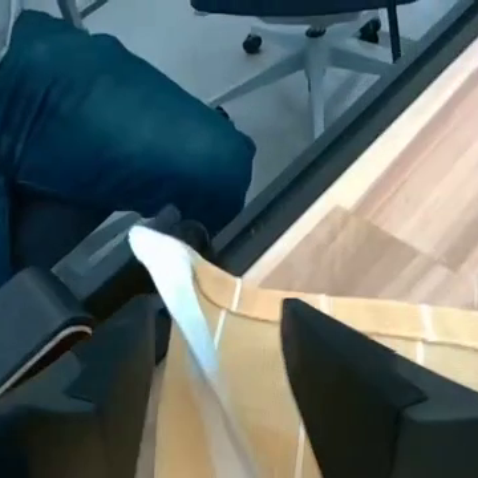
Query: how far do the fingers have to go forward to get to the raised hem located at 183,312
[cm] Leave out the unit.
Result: 0.9
